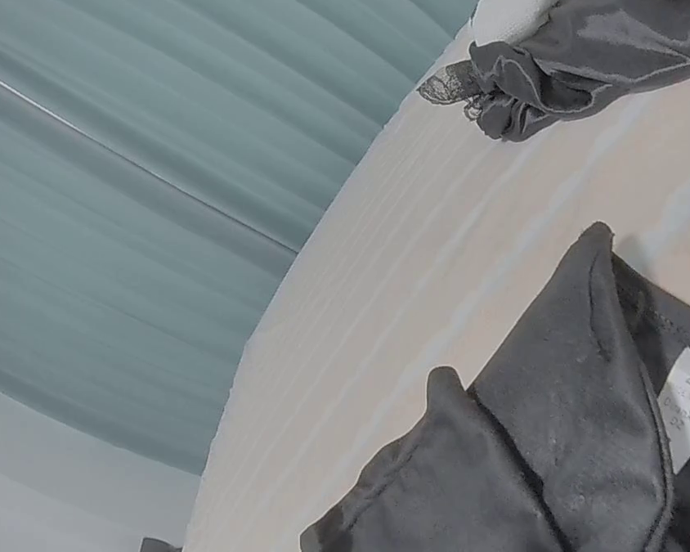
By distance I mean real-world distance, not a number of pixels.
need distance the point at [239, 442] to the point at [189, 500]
78.5 inches.
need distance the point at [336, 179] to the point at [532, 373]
62.3 inches.
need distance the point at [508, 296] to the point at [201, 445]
99.0 inches.
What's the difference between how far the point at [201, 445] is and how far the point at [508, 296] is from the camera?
85.1 inches.
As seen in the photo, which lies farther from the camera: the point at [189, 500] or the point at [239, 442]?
The point at [189, 500].
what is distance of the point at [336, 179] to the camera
65.4 inches.
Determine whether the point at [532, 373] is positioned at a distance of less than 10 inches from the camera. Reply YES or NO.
YES.
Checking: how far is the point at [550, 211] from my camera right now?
7.8 inches.
